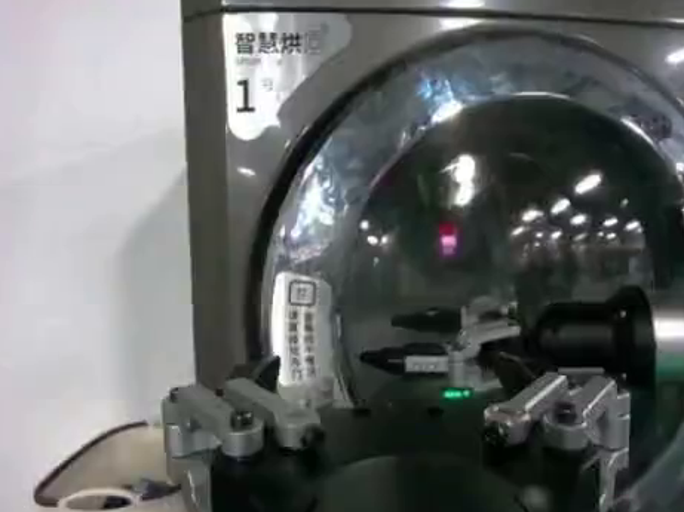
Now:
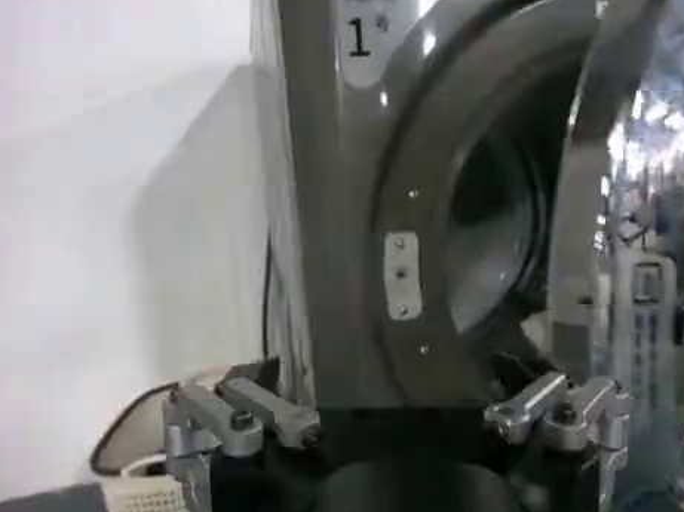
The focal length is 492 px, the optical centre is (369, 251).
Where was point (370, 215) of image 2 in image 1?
[251, 257]
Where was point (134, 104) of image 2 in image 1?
[127, 154]
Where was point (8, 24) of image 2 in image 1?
[23, 82]
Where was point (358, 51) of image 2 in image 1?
[244, 107]
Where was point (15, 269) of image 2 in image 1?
[2, 301]
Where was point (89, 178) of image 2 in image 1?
[80, 220]
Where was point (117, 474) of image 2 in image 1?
[53, 506]
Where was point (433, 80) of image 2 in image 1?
[314, 140]
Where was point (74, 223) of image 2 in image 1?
[62, 261]
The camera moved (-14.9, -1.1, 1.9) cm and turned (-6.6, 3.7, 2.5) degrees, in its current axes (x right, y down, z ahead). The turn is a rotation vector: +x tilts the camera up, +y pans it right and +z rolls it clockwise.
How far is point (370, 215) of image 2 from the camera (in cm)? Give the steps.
In image 1: (251, 257)
Lens distortion: small
Without the rotation = (251, 257) rotated by (6.6, -3.7, -2.5) degrees = (215, 206)
Shift in x = 215 − 370 = -155 px
Pixels from centre = 215 − 369 = -154 px
Depth = (focal length × move right − pixels from centre × move ahead) ÷ shift = (492 × (-14.9) − (-154) × 1.9) ÷ (-155) = (-7330.8 − (-292.6)) ÷ (-155) = -7038.2 ÷ (-155) = 45.4 cm
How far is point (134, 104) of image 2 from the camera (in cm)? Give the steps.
In image 1: (127, 154)
Lens distortion: small
Without the rotation = (127, 154) rotated by (6.6, -3.7, -2.5) degrees = (73, 101)
Shift in x = 73 − 134 = -61 px
Pixels from centre = 73 − 369 = -296 px
Depth = (focal length × move right − pixels from centre × move ahead) ÷ shift = (492 × (-14.9) − (-296) × 1.9) ÷ (-61) = (-7330.8 − (-562.4)) ÷ (-61) = -6768.4 ÷ (-61) = 111.0 cm
